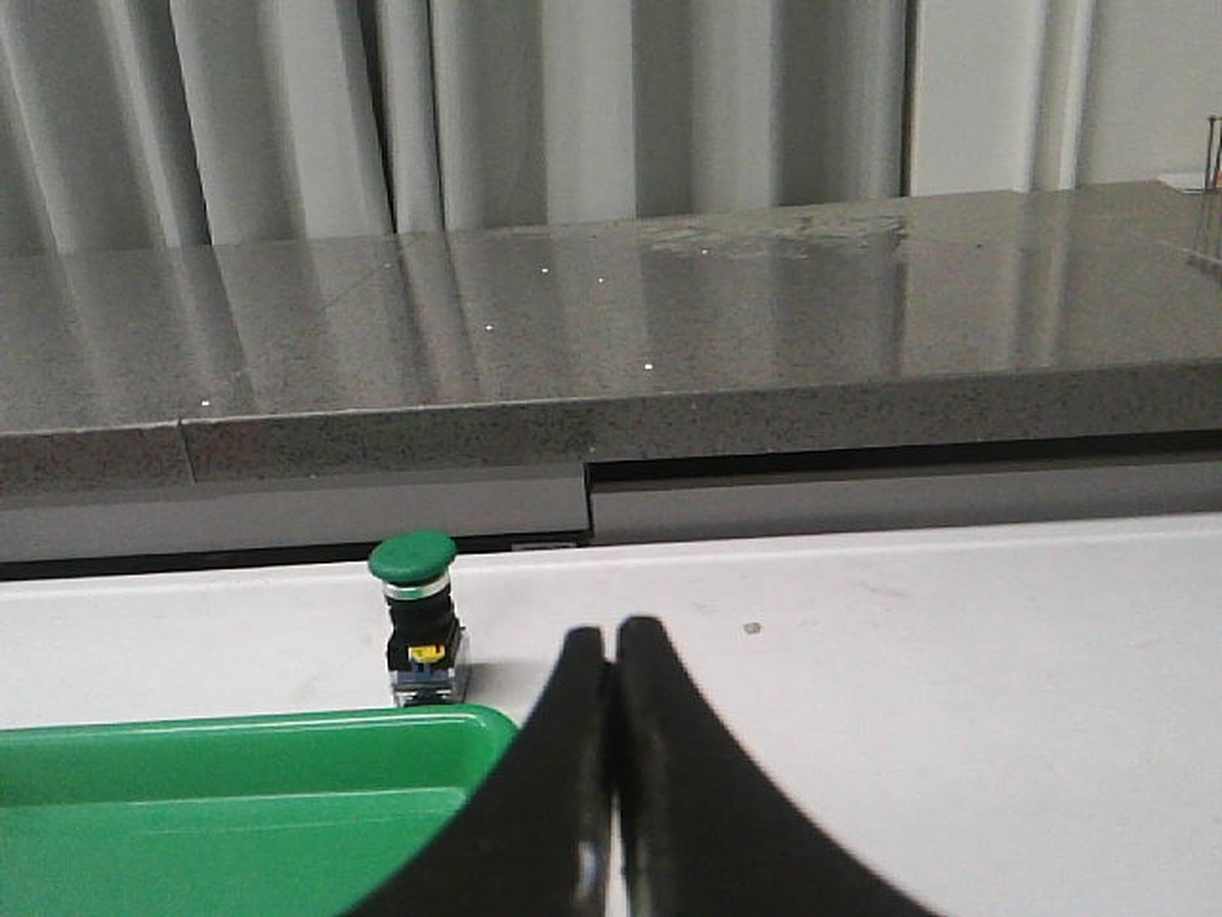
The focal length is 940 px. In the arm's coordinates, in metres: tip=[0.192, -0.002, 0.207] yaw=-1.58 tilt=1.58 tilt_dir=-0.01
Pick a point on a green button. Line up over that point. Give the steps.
Green button: at (409, 558)
Going straight down, the gripper lands: below the image
Gap right in the image ≈ -0.101 m
Gap up in the image ≈ 0.269 m
Image right, in the arm's axes = (cos(yaw), sin(yaw)) = (cos(-1.58), sin(-1.58)) = (-0.009, -1.000)
Image up, in the arm's axes = (-sin(yaw), cos(yaw)) = (1.000, -0.009)
Move = gap right * image right + gap up * image up = -0.101 * (-0.009, -1.000) + 0.269 * (1.000, -0.009) = (0.270, 0.099) m
Goal = tip + move = (0.192, -0.002) + (0.270, 0.099) = (0.462, 0.097) m
Length of the move = sqrt(0.270^2 + 0.099^2) = 0.288 m
Already lined up (within 0.02 m)? 0.288 >= 0.02, so no
